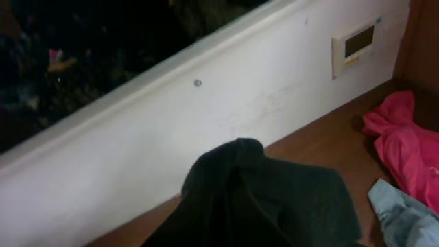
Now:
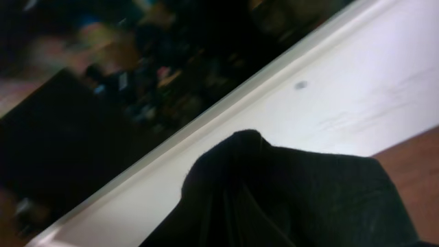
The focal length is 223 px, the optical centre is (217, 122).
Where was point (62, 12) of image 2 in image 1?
out of view
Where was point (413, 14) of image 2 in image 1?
[285, 36]
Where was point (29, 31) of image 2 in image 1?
out of view
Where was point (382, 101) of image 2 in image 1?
[264, 106]
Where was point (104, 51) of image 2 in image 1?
out of view
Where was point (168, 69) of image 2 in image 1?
[59, 53]
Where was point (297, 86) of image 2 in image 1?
[193, 84]
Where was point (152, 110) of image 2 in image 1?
[35, 99]
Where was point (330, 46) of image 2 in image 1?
[224, 50]
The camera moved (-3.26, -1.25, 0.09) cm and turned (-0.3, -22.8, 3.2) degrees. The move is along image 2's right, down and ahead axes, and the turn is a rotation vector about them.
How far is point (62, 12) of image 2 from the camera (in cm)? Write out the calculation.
In image 1: out of view, so can't triangulate
Depth ≈ 218.0 cm
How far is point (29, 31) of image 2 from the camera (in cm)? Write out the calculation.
In image 1: out of view, so can't triangulate
Depth ≈ 227.1 cm
